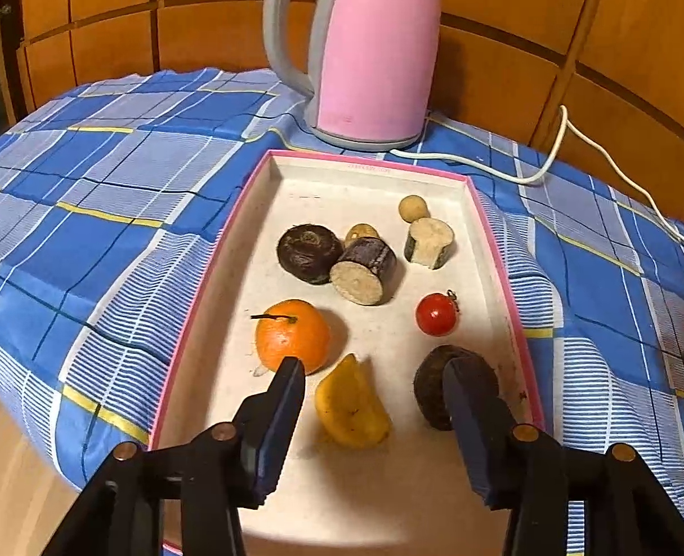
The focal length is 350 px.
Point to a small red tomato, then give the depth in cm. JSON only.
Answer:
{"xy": [436, 314], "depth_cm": 19.6}

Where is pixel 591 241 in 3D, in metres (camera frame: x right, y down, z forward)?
(0.277, -0.041, 0.312)

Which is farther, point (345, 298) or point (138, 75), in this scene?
point (138, 75)

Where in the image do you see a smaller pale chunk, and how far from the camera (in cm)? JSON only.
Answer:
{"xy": [430, 242], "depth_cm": 23.3}

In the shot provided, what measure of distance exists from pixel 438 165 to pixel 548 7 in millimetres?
307

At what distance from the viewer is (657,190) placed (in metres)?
0.395

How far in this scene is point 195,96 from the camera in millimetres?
453

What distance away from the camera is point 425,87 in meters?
0.325

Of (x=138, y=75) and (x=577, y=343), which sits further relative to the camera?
(x=138, y=75)

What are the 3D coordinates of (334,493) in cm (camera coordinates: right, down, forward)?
(-0.6, 10.3, 14.4)

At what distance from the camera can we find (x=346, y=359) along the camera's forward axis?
0.163 meters

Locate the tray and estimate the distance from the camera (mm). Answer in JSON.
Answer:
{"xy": [207, 287], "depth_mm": 191}

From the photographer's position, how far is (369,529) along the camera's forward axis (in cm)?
13.2

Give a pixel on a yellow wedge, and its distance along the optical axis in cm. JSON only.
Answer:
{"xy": [351, 405], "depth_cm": 15.1}

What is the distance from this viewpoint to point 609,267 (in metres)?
0.289

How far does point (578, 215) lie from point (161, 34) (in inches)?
31.32

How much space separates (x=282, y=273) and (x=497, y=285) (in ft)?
0.477

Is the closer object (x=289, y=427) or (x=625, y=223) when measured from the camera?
(x=289, y=427)

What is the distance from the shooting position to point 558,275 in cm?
26.2

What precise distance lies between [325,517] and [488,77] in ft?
1.763

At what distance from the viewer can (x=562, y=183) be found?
1.273ft

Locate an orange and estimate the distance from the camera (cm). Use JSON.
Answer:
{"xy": [294, 335], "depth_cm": 16.5}

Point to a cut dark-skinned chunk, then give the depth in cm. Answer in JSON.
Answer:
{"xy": [365, 270], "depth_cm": 19.7}
